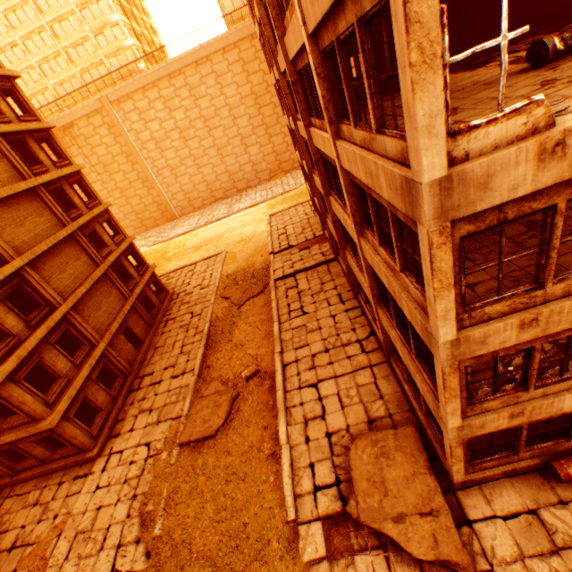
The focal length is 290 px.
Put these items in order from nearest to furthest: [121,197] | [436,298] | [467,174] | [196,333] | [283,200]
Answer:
[467,174]
[436,298]
[196,333]
[283,200]
[121,197]

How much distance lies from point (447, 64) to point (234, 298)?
67.4 ft

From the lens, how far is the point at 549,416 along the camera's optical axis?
706 centimetres

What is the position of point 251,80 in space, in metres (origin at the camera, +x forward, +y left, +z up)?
(39.38, 4.74, 28.24)

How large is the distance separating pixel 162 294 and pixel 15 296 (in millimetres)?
11524

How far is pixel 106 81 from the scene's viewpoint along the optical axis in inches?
1789

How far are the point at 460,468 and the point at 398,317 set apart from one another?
4419 mm

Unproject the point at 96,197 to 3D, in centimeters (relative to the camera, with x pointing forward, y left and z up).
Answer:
(2241, 1481, 697)

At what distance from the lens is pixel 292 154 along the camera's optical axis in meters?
44.7

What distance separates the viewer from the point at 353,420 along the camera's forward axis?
36.8 feet

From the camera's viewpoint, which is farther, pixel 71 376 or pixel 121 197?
pixel 121 197

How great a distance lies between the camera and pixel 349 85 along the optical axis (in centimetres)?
566

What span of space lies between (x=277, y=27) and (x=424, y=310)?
11139 millimetres

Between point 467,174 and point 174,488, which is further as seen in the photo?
point 174,488

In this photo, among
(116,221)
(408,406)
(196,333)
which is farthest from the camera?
(116,221)

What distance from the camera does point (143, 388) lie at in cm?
1819

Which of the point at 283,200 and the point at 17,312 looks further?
the point at 283,200

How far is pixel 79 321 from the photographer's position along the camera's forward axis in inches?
660

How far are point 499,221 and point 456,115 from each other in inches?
119

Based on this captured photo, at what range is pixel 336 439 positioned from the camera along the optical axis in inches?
430

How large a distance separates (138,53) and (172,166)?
1896 centimetres

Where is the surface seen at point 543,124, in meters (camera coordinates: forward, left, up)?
(3.49, -3.15, 1.97)

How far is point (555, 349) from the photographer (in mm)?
7383
